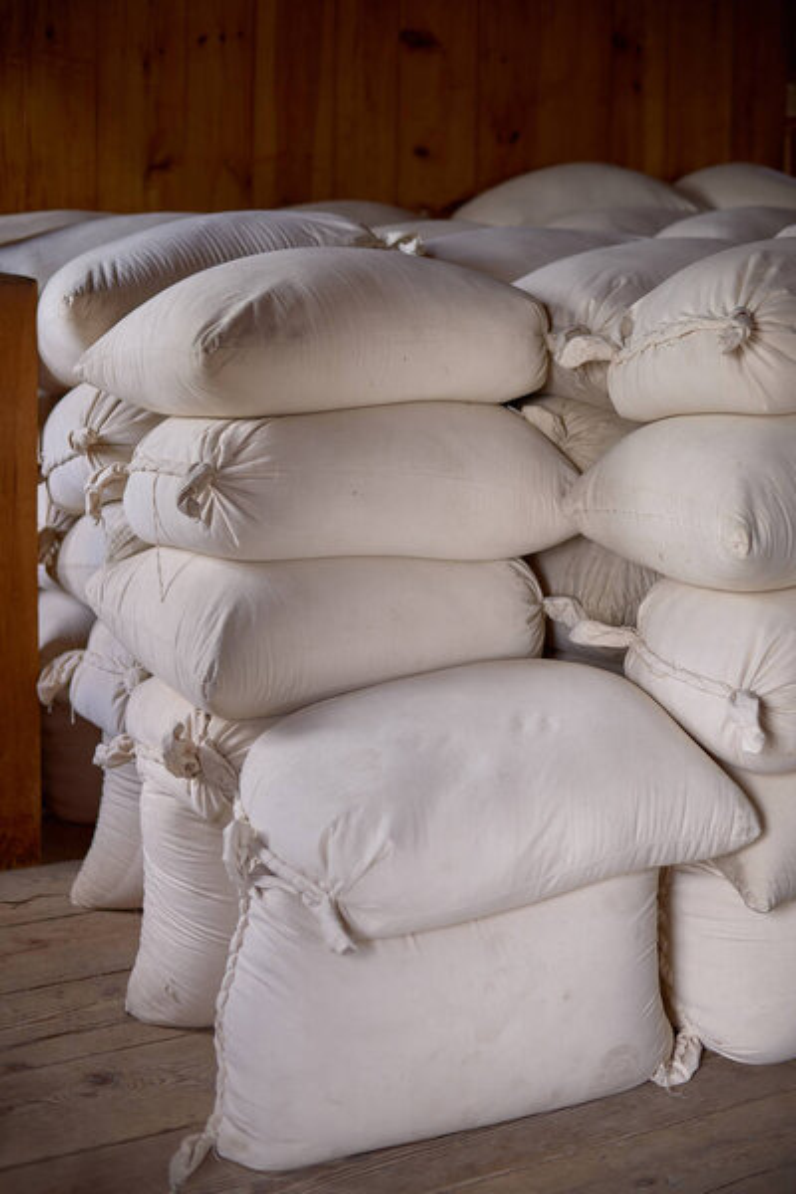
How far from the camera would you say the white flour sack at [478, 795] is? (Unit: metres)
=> 3.01 m.
